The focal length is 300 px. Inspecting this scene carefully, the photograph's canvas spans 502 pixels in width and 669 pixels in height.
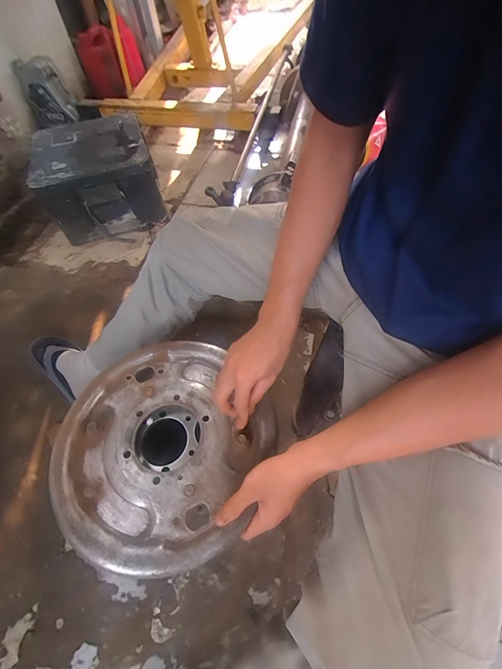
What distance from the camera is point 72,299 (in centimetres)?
90.7

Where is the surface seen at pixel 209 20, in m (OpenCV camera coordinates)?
(-0.272, -2.054, 1.975)

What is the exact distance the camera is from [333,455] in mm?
309

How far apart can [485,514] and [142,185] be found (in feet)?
3.718

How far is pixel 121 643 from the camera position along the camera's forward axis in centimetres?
50.6

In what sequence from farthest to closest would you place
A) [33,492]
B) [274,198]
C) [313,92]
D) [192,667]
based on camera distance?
1. [274,198]
2. [33,492]
3. [192,667]
4. [313,92]

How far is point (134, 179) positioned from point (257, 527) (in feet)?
3.357

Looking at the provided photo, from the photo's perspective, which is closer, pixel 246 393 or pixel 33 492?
pixel 246 393

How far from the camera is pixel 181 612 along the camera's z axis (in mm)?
520

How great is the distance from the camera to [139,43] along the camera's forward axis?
162.2 cm

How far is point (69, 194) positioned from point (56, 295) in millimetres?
313

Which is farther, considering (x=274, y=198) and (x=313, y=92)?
(x=274, y=198)

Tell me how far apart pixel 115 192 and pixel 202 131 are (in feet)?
2.357

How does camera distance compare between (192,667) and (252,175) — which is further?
(252,175)

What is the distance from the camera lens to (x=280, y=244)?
37.9 cm

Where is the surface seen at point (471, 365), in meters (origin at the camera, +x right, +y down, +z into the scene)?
(0.190, 0.026, 0.258)

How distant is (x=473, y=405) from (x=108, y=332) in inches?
24.06

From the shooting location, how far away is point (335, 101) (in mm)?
301

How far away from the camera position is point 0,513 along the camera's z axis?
65.2 centimetres

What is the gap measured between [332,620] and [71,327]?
2.939 ft

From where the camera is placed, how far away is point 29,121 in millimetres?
1330

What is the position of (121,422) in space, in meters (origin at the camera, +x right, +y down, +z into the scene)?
(-0.185, 0.127, 0.432)

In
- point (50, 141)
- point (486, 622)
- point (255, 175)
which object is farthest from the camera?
point (255, 175)
